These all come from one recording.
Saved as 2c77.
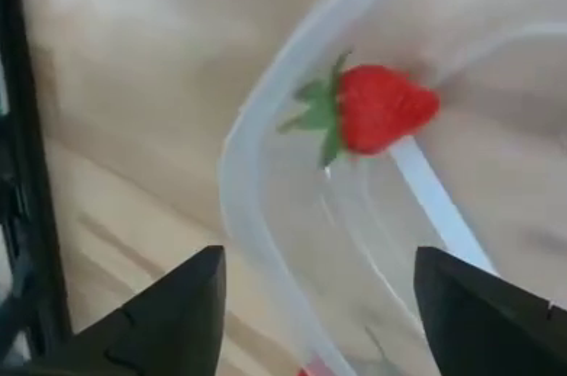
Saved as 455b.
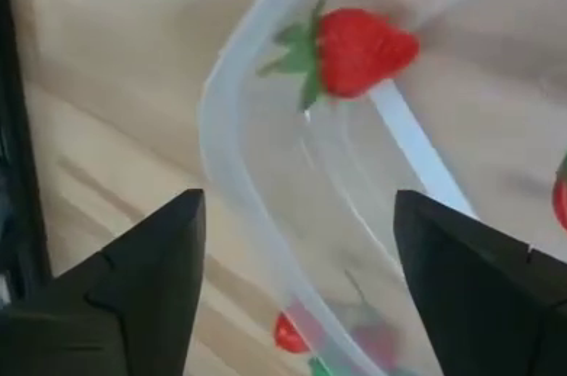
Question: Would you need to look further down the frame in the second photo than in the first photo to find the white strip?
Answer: no

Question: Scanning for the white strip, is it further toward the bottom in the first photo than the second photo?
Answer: yes

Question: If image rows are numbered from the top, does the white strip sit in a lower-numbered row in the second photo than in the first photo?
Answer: yes

